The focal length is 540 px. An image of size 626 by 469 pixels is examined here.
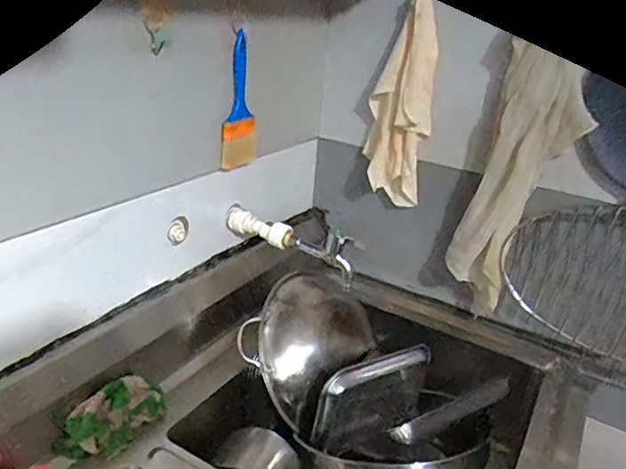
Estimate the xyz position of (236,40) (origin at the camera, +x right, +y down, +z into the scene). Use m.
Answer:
(-0.115, -0.295, 0.827)

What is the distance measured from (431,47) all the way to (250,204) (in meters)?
0.531

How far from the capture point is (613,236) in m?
1.094

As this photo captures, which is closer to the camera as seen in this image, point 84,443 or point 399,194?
point 84,443

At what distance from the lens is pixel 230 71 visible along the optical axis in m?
0.844

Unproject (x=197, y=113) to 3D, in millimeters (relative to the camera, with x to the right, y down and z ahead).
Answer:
(-185, -195, 873)

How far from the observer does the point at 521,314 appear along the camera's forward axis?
40.80 inches

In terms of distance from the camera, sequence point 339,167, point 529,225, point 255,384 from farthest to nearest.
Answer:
point 339,167 → point 529,225 → point 255,384

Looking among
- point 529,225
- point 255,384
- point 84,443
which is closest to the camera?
point 84,443

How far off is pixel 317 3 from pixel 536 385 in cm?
86.6

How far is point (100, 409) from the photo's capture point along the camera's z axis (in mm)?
671

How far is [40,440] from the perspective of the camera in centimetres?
65.3

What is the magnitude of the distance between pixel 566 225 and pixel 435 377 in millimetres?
386

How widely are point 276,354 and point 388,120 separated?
44.8 centimetres

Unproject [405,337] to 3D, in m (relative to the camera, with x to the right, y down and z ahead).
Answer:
(0.192, 0.214, 1.133)

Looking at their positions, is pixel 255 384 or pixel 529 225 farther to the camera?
pixel 529 225

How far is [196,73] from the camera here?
2.758 feet

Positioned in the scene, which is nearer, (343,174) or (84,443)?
(84,443)

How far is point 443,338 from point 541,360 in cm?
18.8

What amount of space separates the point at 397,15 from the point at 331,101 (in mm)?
250

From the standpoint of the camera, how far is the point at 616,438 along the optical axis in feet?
3.485

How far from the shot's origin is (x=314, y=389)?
908 mm

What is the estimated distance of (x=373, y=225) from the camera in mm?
1213
